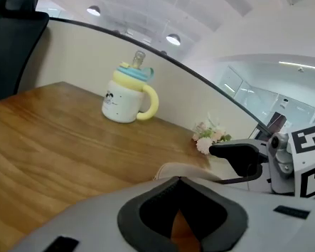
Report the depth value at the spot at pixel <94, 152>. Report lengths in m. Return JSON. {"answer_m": 0.20}
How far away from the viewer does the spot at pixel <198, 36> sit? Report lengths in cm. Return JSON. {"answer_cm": 327}
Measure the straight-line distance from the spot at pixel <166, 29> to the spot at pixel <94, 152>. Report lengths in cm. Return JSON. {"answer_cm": 555}
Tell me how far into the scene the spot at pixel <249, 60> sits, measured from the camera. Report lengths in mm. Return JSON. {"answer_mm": 1433}
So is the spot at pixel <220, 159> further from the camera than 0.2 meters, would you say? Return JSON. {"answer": true}
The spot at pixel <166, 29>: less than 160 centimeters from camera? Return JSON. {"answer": false}
